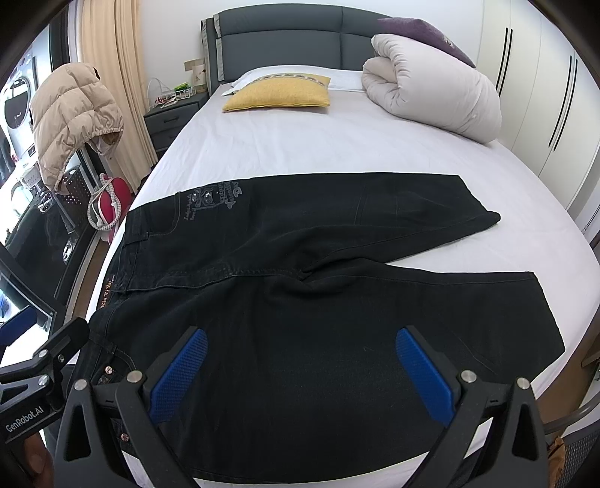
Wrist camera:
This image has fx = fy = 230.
[request] How do pixel 401,151 and pixel 240,365 compare, which is closer to the camera?
[reply] Pixel 240,365
[request] Distance from camera: which is greater, pixel 327,147 or pixel 337,347?
[reply] Pixel 327,147
[request] Which sits further from the lens, pixel 426,182 or pixel 149,93?
[reply] Pixel 149,93
[request] What is the Euclidean distance between pixel 401,151 and pixel 426,182?
[reply] 15.5 cm
[request] distance from camera to pixel 445,416?
[reply] 5.4 cm
